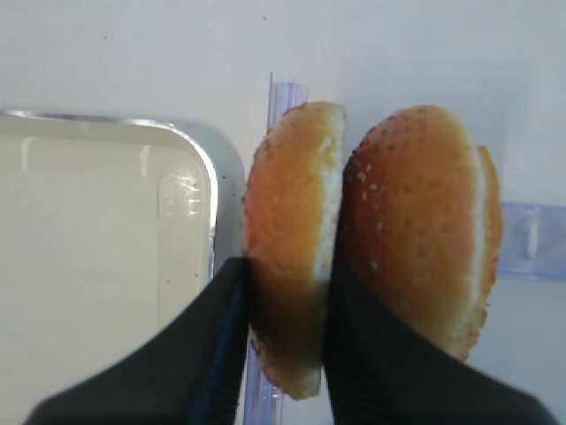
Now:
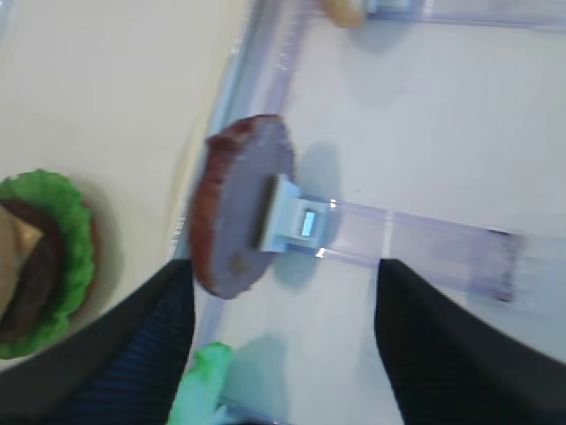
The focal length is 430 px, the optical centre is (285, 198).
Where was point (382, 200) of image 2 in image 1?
out of view
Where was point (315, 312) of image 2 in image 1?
out of view
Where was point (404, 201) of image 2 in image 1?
out of view
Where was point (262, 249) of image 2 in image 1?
out of view
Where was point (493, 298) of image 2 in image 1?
out of view
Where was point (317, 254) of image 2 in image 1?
out of view
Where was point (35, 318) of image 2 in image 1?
out of view
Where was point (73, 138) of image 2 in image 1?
out of view
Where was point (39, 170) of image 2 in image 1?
out of view
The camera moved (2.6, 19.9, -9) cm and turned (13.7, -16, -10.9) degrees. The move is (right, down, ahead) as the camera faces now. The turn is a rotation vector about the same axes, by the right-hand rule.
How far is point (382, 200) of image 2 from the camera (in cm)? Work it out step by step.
In image 1: out of view, so can't triangulate
Depth ≈ 24.4 cm
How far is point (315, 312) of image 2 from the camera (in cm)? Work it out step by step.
In image 1: out of view, so can't triangulate
Depth ≈ 24.6 cm
